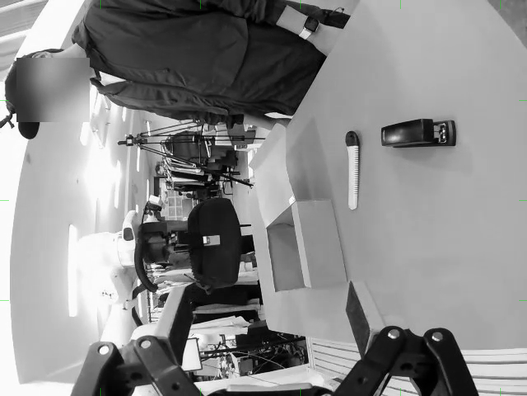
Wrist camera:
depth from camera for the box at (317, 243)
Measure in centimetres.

58 cm

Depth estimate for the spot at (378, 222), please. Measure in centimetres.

48 cm

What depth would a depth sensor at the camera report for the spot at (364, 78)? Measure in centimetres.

48 cm

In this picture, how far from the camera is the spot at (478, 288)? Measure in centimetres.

28 cm

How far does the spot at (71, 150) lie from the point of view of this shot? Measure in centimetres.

325 cm

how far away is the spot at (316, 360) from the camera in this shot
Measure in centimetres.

104 cm

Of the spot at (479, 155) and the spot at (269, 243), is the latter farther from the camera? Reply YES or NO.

YES

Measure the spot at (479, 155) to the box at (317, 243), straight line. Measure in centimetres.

36 cm

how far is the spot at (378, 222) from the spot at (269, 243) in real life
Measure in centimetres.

38 cm

